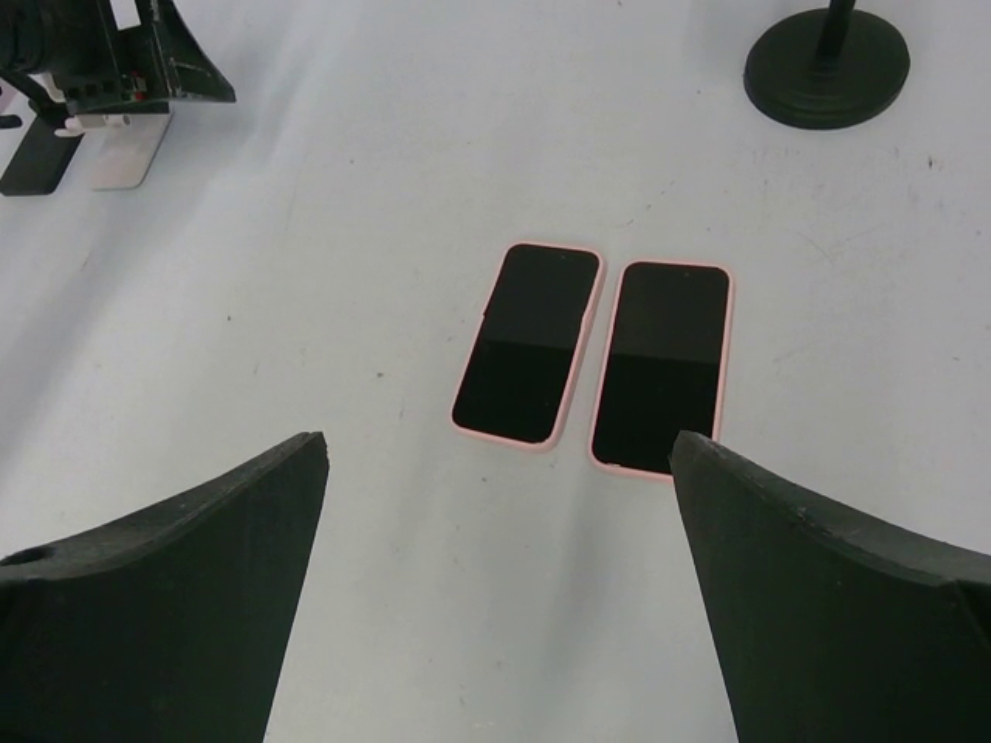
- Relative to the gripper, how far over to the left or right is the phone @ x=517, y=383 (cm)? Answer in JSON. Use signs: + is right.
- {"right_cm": 1.1}
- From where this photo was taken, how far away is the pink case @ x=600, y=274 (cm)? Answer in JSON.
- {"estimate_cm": 41.7}
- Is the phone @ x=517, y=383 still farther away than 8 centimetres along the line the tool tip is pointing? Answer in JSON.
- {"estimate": true}
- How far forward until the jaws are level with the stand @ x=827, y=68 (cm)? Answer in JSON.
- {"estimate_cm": 36.9}
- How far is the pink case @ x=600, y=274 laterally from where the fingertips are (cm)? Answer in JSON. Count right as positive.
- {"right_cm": 6.8}
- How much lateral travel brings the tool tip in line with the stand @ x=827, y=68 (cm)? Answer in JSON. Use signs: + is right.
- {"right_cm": 23.9}
